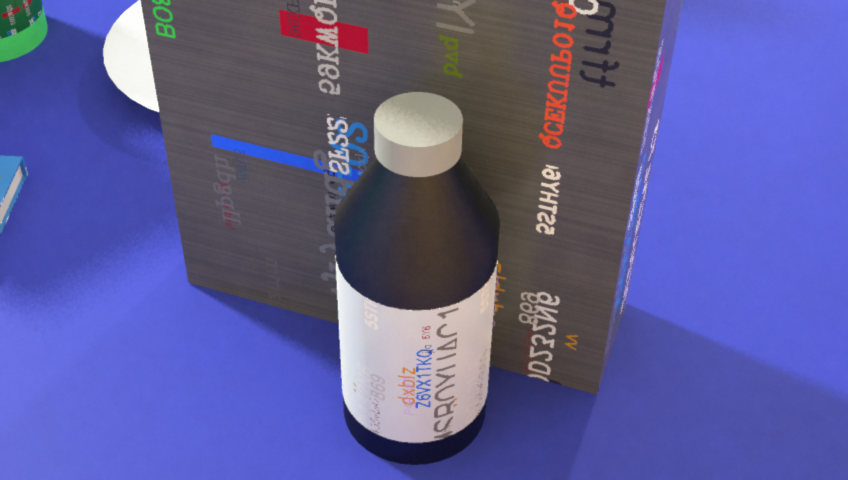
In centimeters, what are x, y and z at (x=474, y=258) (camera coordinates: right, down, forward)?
(1.8, 0.6, 43.0)

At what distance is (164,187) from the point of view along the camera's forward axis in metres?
0.619

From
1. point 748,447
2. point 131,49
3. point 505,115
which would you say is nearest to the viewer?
point 505,115

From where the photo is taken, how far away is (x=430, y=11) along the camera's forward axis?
1.385 ft

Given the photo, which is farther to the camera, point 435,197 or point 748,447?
point 748,447

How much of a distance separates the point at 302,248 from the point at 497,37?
0.494 ft

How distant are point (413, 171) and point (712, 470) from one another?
0.190 meters

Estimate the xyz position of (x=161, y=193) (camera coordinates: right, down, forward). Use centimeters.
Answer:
(-13.2, -2.3, 61.6)

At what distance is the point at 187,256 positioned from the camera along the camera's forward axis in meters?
0.557

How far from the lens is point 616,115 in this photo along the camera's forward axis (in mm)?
425

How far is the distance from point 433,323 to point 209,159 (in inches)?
5.19

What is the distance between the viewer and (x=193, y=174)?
519 millimetres

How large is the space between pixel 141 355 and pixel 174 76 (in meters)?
0.130

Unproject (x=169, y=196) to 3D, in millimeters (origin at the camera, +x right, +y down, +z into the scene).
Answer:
(-128, -22, 614)

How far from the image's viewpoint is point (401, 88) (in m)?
0.449

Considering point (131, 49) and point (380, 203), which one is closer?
point (380, 203)

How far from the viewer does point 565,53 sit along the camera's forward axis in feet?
1.361

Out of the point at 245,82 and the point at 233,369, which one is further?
the point at 233,369

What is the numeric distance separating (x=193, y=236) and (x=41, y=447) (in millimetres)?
111

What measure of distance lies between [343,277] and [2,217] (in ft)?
0.770

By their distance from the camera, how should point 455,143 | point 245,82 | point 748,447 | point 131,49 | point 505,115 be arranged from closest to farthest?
point 455,143, point 505,115, point 245,82, point 748,447, point 131,49

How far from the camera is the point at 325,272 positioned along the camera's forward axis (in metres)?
0.532

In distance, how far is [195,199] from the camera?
529 millimetres
